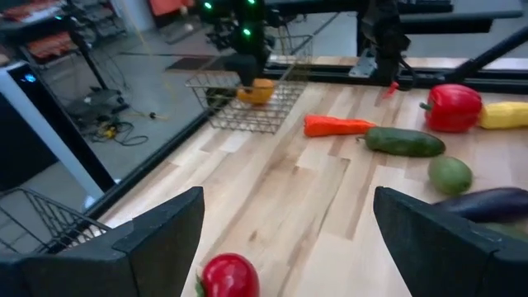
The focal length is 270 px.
<question>In the image, to move the green cucumber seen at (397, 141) to the red tomato-like fruit seen at (229, 277), is the direction down or up?</question>
<answer>Down</answer>
<question>Compared with the green cucumber, is the red tomato-like fruit seen at (229, 277) further right or left in the photo?</question>
<answer>Left</answer>
<question>Would a 2 in advance along the gripper axis leave the fingertips short of the level of the red tomato-like fruit seen at (229, 277)?</question>
<answer>Yes</answer>
<question>With respect to the camera, is the red tomato-like fruit seen at (229, 277) moved farther or closer when it's brought to the green cucumber?</question>
<answer>Farther</answer>
